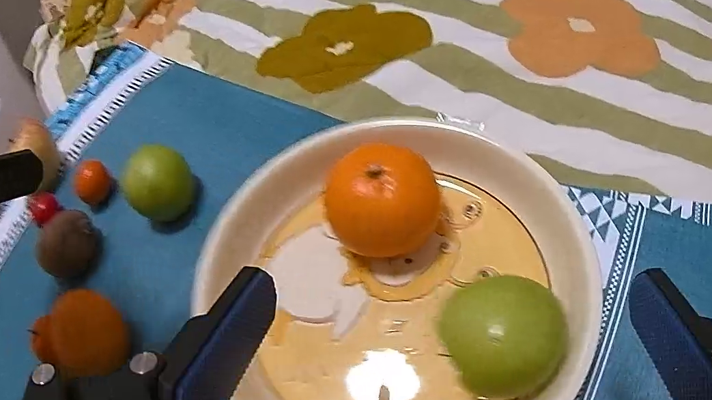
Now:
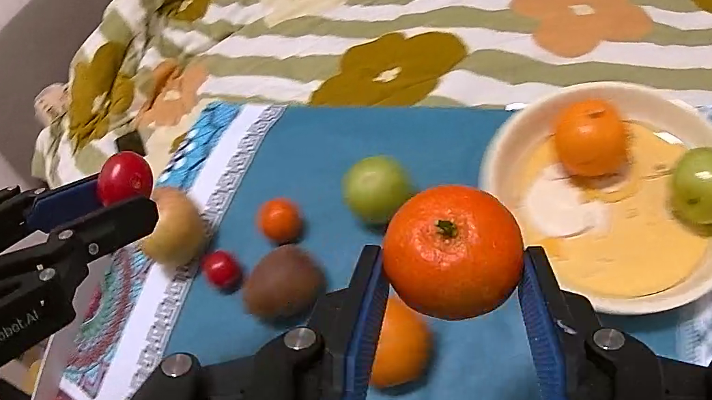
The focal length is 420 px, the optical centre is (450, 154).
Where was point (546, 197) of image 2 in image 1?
[304, 257]
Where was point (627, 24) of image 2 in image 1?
[628, 55]
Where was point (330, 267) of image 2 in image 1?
[108, 247]
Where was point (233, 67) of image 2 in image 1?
[216, 5]
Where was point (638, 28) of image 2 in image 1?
[639, 63]
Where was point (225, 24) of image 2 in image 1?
out of view
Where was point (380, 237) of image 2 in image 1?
[153, 231]
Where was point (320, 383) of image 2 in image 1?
on the gripper
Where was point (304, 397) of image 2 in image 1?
on the gripper
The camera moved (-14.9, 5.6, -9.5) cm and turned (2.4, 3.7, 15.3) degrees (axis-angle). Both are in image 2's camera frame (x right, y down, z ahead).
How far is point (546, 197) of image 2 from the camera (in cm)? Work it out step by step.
Same point in image 1: (304, 257)
Lens distortion: too large to triangulate
Depth ≈ 30.9 cm
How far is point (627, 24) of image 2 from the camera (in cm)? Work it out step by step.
Same point in image 1: (628, 55)
Lens distortion: too large to triangulate
Depth ≈ 74.7 cm
